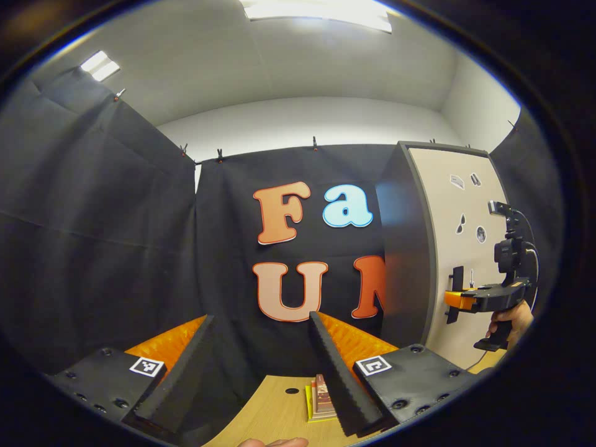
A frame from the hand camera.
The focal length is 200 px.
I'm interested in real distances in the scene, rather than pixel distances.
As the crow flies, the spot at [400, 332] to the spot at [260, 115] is 236.6cm.
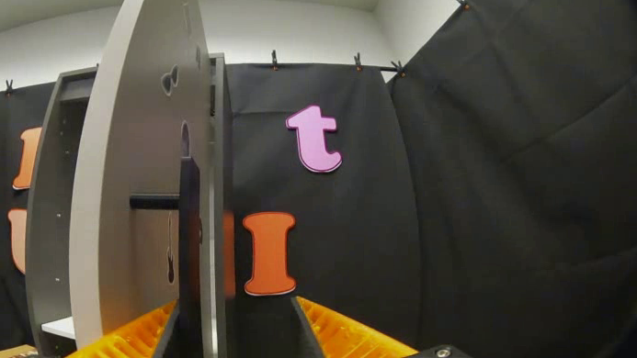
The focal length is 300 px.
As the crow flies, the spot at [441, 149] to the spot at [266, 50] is 138.8cm.
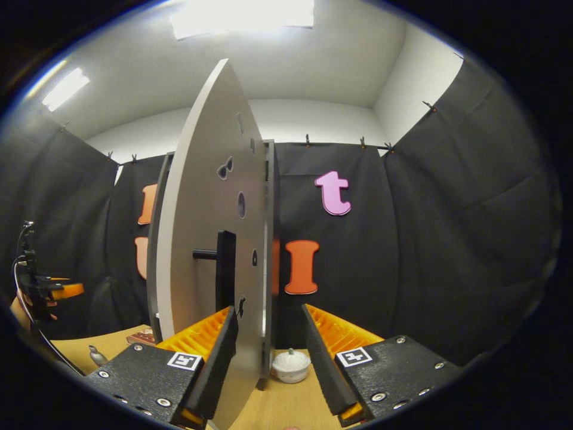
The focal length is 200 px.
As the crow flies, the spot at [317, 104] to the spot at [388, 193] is 173.1cm.
